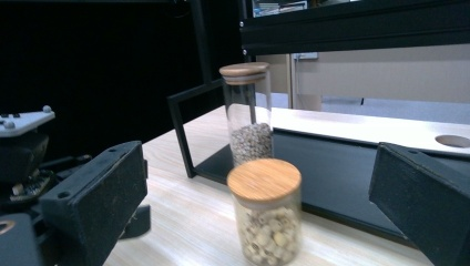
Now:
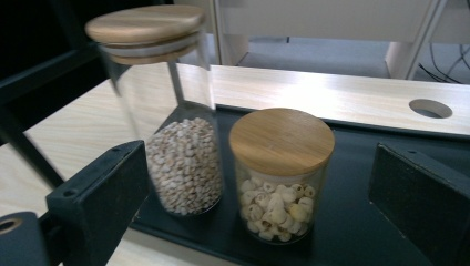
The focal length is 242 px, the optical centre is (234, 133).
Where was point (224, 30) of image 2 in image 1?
[298, 90]
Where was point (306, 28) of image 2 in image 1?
[376, 89]
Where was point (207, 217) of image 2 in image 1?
hidden
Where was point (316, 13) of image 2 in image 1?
[387, 76]
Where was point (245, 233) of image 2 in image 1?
hidden
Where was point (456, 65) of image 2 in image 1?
out of view
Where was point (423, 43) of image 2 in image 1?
out of view
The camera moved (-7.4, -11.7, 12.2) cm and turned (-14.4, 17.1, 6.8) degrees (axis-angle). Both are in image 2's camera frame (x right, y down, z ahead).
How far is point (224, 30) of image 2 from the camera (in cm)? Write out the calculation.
In image 1: (298, 90)
Lens distortion: small
With the camera's turn undone = (298, 90) rotated by (14.4, -17.1, -6.8) degrees = (217, 22)
Parallax in y = 22 - 30 = -8 px, too small to triangulate
Depth by eye ~ 179.8 cm
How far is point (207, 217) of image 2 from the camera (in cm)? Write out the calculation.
In image 1: hidden, so can't triangulate
Depth by eye ~ 23.9 cm
